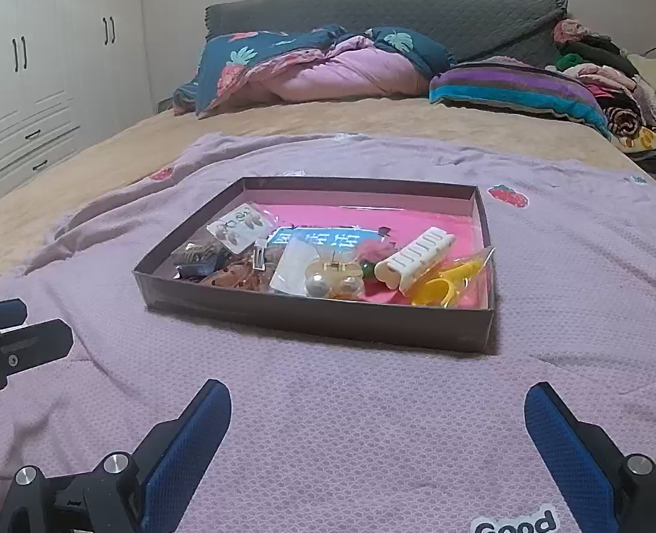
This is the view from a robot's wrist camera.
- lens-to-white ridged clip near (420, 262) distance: 28 centimeters
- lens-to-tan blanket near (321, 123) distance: 94 centimeters
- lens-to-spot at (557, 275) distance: 29 centimeters
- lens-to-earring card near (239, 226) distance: 35 centimeters
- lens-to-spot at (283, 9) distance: 185 centimeters
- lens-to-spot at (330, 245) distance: 37 centimeters
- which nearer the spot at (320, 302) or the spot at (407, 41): The spot at (320, 302)
